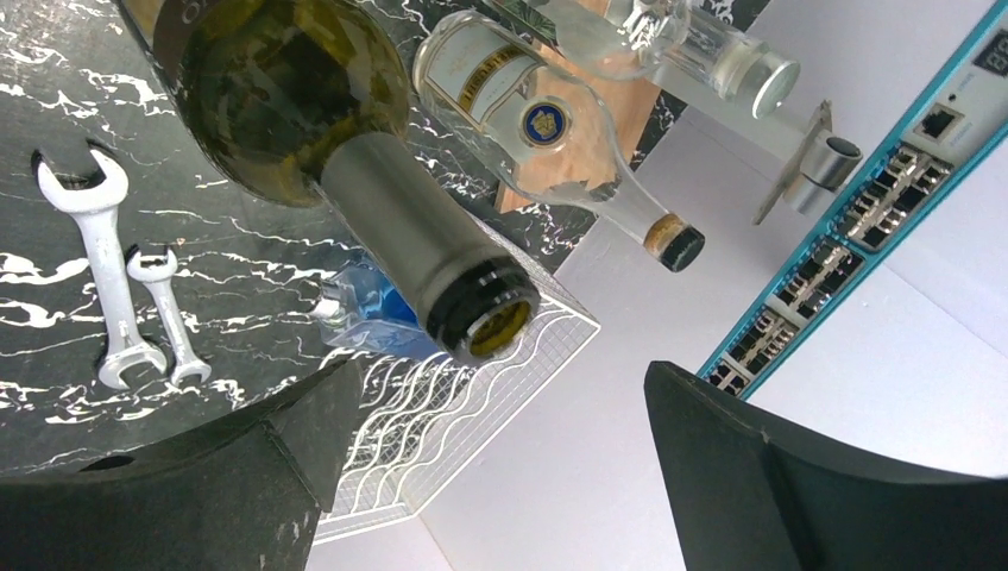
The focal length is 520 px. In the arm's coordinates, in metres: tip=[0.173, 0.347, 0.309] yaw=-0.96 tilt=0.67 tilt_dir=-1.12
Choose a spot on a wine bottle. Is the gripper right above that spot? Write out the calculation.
Wine bottle: at (649, 35)
Going straight down, the gripper lands: above the image
Gap right in the image: about 0.202 m
Gap up in the image: about -0.024 m
Image right, in the arm's axes = (cos(yaw), sin(yaw)) = (cos(-0.96), sin(-0.96)) = (0.574, -0.819)
Image up, in the arm's axes = (-sin(yaw), cos(yaw)) = (0.819, 0.574)
Move = gap right * image right + gap up * image up = 0.202 * (0.574, -0.819) + (-0.024) * (0.819, 0.574) = (0.096, -0.179) m
Goal = tip + move = (0.173, 0.347) + (0.096, -0.179) = (0.269, 0.168) m
Distance to move = sqrt(0.096^2 + (-0.179)^2) = 0.203 m
Lined up (within 0.02 m)? 0.203 >= 0.02, so no
